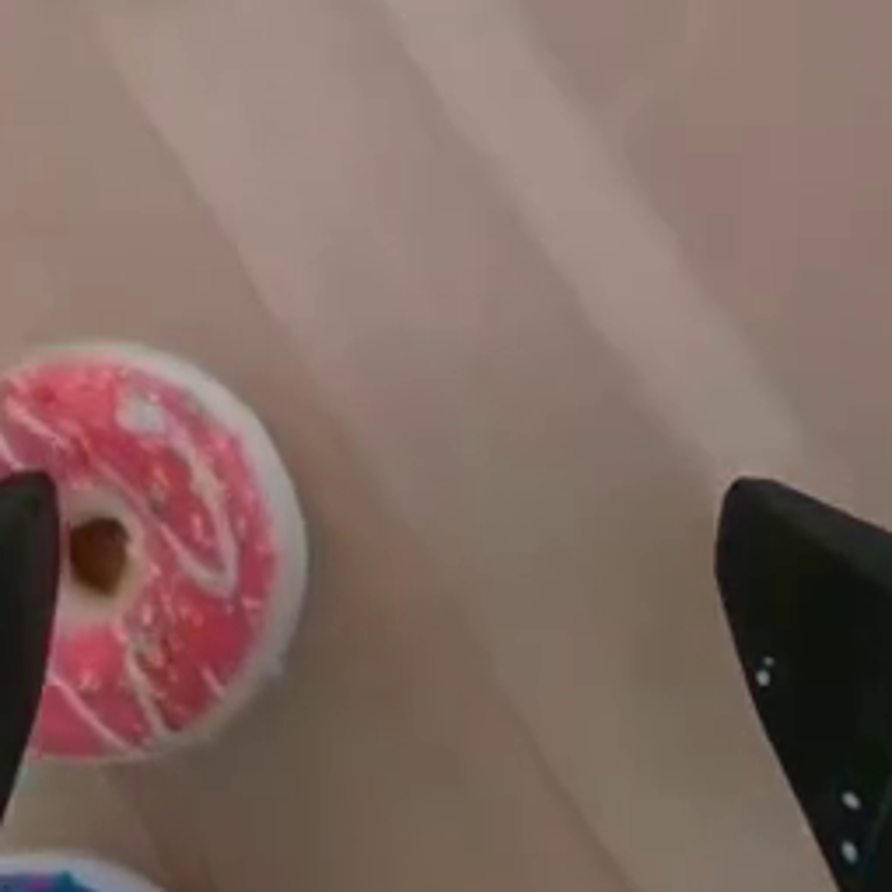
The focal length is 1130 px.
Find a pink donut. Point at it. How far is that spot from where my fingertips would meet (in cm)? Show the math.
Where the fingertips would meet: pixel (398, 556), depth ≈ 10.9 cm
Pink donut: pixel (103, 414), depth ≈ 13.4 cm
Forward = object depth − fingertip depth = 13.4 − 10.9 = 2.5 cm
Right of the fingertips ≈ -3.3 cm
Down from the fingertips ≈ -1.2 cm
Distance = √(forward² + right² + down²) = √(2.5² + (-3.3)² + (-1.2)²) = 4.3 cm
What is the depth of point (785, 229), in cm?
13.3
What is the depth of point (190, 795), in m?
0.139
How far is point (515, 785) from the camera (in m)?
0.133
